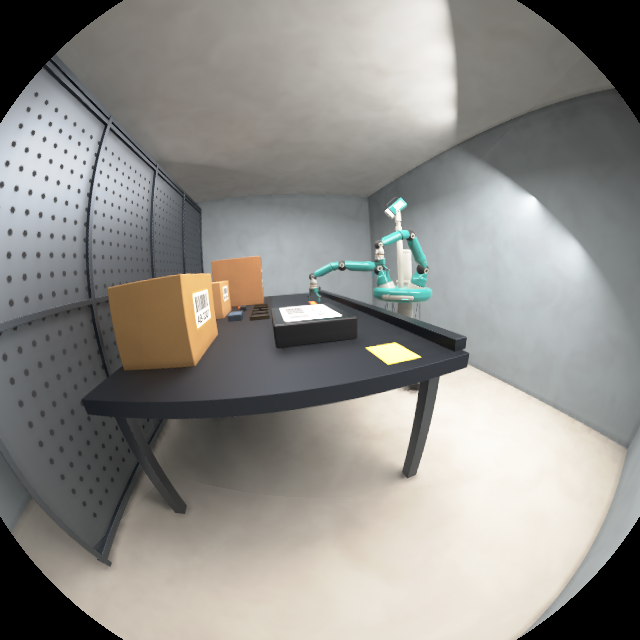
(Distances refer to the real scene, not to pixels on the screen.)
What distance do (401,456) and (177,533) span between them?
1288 mm

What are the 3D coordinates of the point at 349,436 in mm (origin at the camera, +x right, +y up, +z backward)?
(195, -771, -1355)

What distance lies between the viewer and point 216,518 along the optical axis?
2.316 ft

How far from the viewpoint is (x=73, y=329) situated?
0.601 meters

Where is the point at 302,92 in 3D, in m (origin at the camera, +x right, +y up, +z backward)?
(-0.137, 1.776, -1.123)

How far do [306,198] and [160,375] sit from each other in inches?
157.86

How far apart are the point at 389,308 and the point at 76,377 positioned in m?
4.095

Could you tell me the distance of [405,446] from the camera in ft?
3.909

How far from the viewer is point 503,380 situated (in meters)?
1.671

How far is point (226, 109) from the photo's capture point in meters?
1.186

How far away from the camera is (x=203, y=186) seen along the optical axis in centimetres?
272.8

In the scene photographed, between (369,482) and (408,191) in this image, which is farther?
(408,191)

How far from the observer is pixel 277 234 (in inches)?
150.64

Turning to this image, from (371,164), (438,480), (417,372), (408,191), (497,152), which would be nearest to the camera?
(417,372)

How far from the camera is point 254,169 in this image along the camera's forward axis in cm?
251.7

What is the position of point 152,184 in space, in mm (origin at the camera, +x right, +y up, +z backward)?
(-1429, 1156, -1309)

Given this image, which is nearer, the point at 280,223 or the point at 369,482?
the point at 369,482

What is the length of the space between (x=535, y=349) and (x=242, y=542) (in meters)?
2.422

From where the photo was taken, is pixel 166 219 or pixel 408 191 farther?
pixel 408 191

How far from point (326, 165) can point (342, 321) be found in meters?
2.686

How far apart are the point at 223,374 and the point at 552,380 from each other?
2.316 metres

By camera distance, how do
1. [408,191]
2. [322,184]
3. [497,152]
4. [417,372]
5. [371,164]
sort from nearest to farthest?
[417,372] < [497,152] < [371,164] < [408,191] < [322,184]

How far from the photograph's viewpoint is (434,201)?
7.688ft
